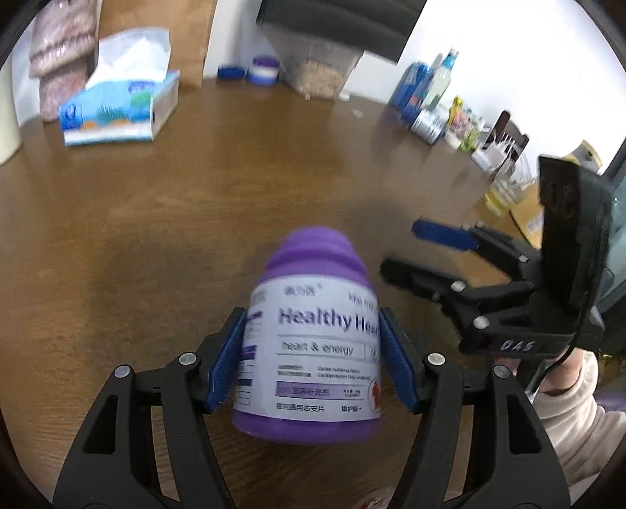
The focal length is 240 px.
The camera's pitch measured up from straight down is 39°.
